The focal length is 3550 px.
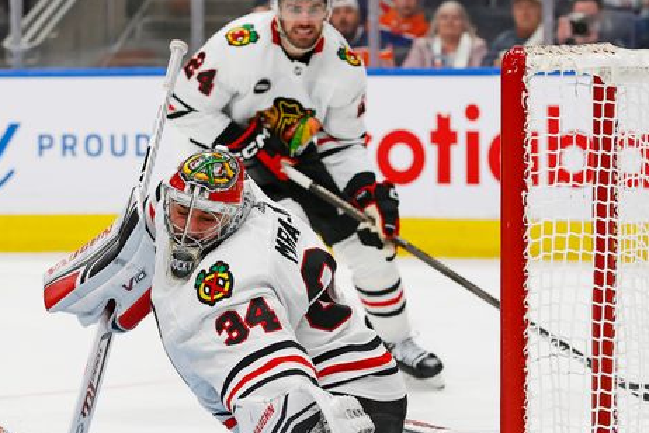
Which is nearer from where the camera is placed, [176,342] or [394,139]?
[176,342]

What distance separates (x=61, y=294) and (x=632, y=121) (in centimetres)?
120

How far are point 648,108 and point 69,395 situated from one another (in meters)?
3.83

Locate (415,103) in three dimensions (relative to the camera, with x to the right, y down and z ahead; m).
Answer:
(0.37, -0.47, 14.67)

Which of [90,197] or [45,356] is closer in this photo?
[45,356]

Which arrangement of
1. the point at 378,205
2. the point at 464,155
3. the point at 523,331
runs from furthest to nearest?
the point at 464,155 > the point at 378,205 > the point at 523,331

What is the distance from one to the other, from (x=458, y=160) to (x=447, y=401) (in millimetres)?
4998

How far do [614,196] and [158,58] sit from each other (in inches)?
365

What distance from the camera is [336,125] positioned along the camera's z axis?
1012cm

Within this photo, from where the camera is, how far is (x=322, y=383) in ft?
20.5

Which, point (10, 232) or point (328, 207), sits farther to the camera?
point (10, 232)

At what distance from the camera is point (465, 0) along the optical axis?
15.0 m

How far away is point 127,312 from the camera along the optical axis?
6.81 meters

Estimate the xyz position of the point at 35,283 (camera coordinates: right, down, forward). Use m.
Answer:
(-1.12, 0.26, 13.79)

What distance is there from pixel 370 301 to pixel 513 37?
15.1ft

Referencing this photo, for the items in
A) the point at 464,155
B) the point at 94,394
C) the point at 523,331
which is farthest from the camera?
the point at 464,155

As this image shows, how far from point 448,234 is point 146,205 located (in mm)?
8056

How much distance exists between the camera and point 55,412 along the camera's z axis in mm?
9365

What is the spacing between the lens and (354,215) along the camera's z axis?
9.87 meters

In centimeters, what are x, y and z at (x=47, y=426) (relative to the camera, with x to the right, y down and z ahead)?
(-71, 53, 900)

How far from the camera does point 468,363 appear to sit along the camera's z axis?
422 inches

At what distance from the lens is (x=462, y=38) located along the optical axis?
48.7 ft

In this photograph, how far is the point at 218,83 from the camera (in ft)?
32.2
